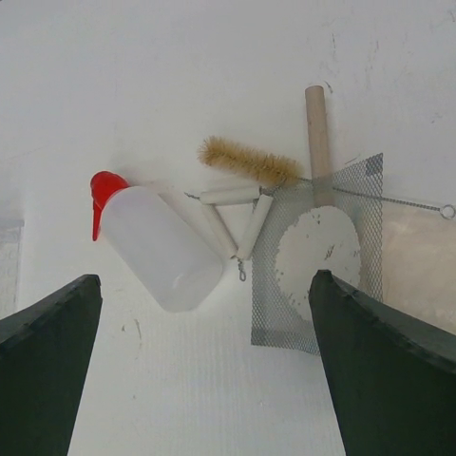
If you're looking at the white squeeze bottle at x=170, y=258 in the image and want to look at the wooden handle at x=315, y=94 next, which way do you shift your gaze, right or left?
Answer: right
If the photo were read like a map with north at the top, which of the white squeeze bottle at x=170, y=258 or the wooden handle would be further south?
Answer: the white squeeze bottle
If a vertical line swept across the image from left to right, which would it hit last: the white squeeze bottle at x=170, y=258 or the wooden handle?
Answer: the wooden handle
Turn the image a quarter turn anticlockwise: which of the white squeeze bottle at x=170, y=258 or the wooden handle is then nearer the left-hand edge?
Answer: the wooden handle
